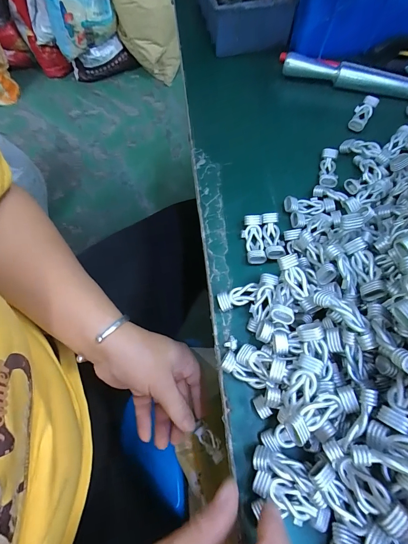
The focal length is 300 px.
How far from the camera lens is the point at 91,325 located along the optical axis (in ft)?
0.830

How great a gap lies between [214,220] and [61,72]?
193.8cm

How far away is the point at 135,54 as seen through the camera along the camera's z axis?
1.516 metres

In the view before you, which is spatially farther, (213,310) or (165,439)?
(165,439)

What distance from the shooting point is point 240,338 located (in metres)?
0.227

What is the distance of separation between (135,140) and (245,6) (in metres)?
1.200

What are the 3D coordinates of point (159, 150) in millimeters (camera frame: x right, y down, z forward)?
(-201, -548, 1334)

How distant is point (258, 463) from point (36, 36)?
2260 mm

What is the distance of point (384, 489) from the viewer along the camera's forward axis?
0.157 meters

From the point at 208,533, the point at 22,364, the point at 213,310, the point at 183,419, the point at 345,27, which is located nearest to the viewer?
the point at 208,533

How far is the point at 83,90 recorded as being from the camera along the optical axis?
5.420 feet

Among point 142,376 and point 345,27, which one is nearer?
point 142,376

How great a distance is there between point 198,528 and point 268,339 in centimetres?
11.4

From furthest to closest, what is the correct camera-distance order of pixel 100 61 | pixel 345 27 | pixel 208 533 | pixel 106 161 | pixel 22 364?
pixel 100 61
pixel 106 161
pixel 345 27
pixel 22 364
pixel 208 533

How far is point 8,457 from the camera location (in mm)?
153

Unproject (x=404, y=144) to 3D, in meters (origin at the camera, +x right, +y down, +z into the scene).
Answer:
(0.191, -0.121, 0.283)

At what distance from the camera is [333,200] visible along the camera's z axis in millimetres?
266

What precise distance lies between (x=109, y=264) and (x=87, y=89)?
1.615 metres

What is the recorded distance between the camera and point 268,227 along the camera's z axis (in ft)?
0.860

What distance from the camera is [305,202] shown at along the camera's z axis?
0.272 m

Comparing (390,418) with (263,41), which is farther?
(263,41)

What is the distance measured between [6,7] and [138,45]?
0.925 meters

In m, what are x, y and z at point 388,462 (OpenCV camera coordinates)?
(0.092, 0.095, 0.148)
